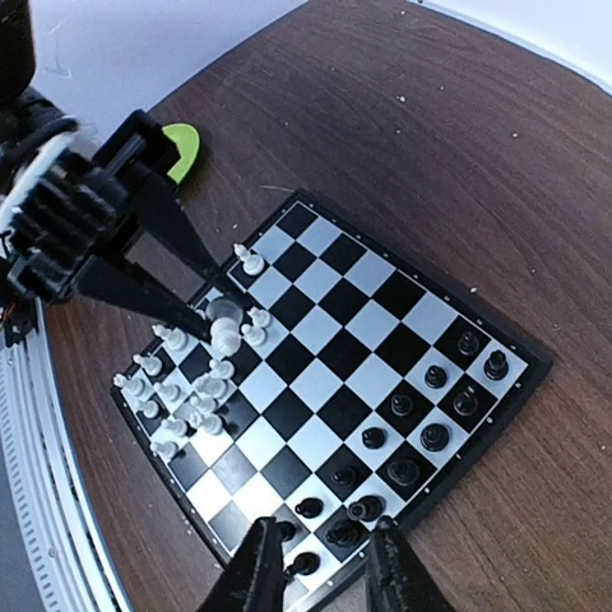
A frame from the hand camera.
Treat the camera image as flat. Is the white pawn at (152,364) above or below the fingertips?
above
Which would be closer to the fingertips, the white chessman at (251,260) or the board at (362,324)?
the board
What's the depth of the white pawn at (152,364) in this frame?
14.8 inches
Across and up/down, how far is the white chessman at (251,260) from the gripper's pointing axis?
left: 2.4 inches and down: 1.4 inches
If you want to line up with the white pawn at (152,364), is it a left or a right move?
left
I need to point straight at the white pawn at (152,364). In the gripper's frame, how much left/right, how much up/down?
left: 6.0 inches and down: 4.5 inches
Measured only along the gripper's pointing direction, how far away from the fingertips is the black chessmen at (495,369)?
6.9 inches
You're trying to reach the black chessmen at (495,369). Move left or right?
right
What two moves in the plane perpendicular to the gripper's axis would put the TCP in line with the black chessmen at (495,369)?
right: 4.8 inches and down: 2.7 inches
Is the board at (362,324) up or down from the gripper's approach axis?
down
